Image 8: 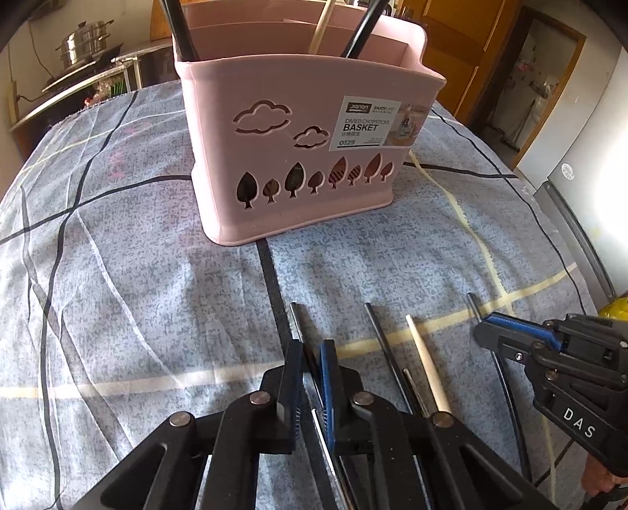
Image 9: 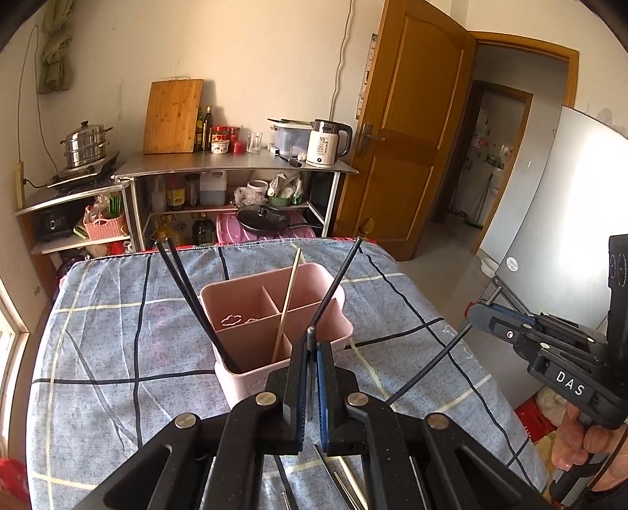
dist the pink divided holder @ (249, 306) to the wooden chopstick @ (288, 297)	6.2 centimetres
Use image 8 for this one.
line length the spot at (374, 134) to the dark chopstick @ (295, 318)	11.2 centimetres
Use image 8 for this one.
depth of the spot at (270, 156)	12.2 centimetres
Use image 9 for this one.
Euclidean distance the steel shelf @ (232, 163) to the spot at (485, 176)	361.3 centimetres
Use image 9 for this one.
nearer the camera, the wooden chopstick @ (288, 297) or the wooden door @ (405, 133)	the wooden chopstick
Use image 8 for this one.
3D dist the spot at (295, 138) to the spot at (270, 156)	1.5 centimetres
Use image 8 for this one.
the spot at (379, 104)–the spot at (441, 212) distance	12.1 centimetres
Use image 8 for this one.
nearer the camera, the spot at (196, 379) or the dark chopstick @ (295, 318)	the spot at (196, 379)
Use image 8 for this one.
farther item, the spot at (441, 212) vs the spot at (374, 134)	the spot at (441, 212)
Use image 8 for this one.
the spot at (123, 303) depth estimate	11.7 centimetres
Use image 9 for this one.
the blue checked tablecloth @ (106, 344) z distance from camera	28.7 centimetres
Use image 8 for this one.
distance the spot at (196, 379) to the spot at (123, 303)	6.4 centimetres
